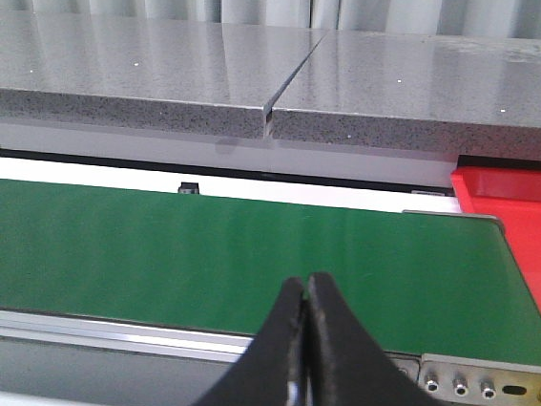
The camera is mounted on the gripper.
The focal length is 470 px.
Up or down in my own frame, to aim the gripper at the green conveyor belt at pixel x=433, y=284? down
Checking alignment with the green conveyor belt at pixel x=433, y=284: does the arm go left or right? right
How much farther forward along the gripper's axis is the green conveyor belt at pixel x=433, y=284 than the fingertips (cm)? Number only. 15.9
